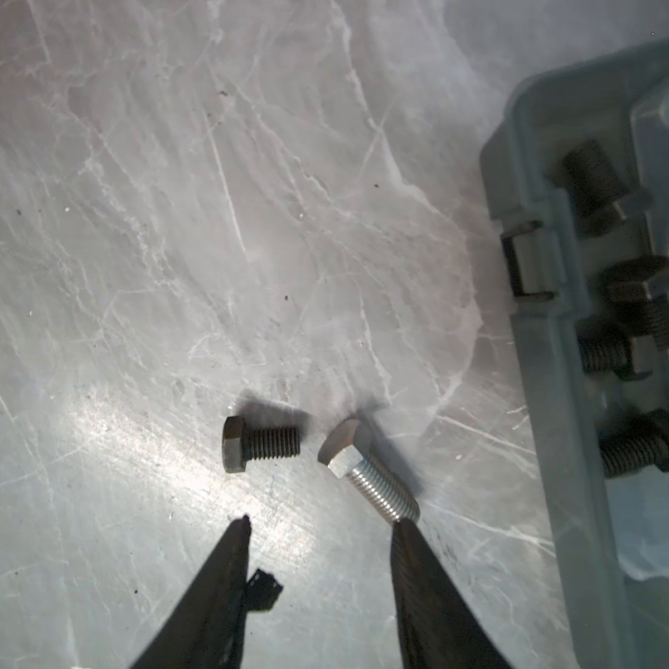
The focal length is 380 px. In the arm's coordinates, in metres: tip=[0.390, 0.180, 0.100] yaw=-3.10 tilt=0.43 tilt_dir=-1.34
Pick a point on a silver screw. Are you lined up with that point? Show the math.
Silver screw: at (368, 472)
Spot straight below the gripper: (331, 441)
Gap right in the image ~ 0.015 m
Gap up in the image ~ -0.013 m
Image right, in the arm's axes = (cos(yaw), sin(yaw)) = (cos(-3.10), sin(-3.10)) = (-0.999, -0.042)
Image up, in the arm's axes = (-sin(yaw), cos(yaw)) = (0.042, -0.999)
Move = gap right * image right + gap up * image up = 0.015 * (-0.999, -0.042) + (-0.013) * (0.042, -0.999) = (-0.016, 0.012) m
Target = tip + move = (0.390, 0.180) + (-0.016, 0.012) = (0.374, 0.192) m
Length of the move = sqrt((-0.016)**2 + 0.012**2) = 0.02000 m
Lined up (within 0.02 m)? 0.02000 >= 0.02, so no
